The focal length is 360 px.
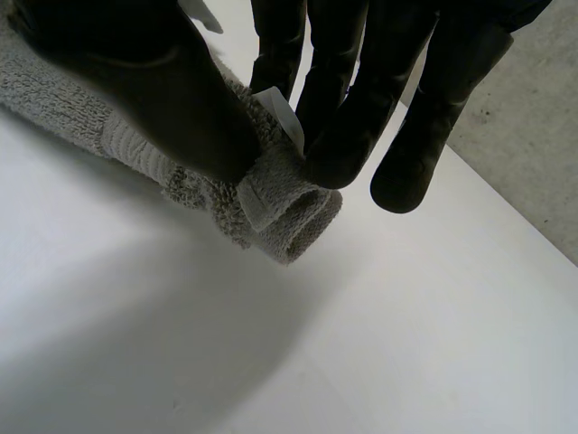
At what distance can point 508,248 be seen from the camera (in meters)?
0.436

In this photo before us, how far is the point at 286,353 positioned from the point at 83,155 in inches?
5.87

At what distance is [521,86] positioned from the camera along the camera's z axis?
538 millimetres

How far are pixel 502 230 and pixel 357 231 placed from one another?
0.988 ft

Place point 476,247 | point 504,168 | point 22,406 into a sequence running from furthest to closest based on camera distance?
point 504,168 > point 476,247 > point 22,406

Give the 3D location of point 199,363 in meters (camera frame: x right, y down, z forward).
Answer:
(-0.037, 0.064, 0.153)

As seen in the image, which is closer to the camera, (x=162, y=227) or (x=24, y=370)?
(x=24, y=370)

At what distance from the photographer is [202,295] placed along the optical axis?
173 millimetres

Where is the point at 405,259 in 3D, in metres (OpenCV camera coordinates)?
(0.098, 0.037, 0.291)

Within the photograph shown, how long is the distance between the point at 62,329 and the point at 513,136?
64.0 centimetres

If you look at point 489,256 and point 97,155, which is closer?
point 97,155

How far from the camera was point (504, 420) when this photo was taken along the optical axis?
232mm

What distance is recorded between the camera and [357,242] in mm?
270

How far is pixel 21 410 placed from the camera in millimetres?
116

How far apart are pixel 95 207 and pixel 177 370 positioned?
8.8cm

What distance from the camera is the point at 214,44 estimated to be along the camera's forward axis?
0.377m

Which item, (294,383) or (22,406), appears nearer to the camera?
(22,406)

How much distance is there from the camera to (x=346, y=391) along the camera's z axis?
0.183 m

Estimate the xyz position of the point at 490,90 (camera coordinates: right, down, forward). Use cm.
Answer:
(32.8, -19.7, 56.4)

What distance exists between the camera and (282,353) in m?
0.177

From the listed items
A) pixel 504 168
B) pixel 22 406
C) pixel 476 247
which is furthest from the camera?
pixel 504 168

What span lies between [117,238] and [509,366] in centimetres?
29.6

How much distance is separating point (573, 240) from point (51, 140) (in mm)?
678
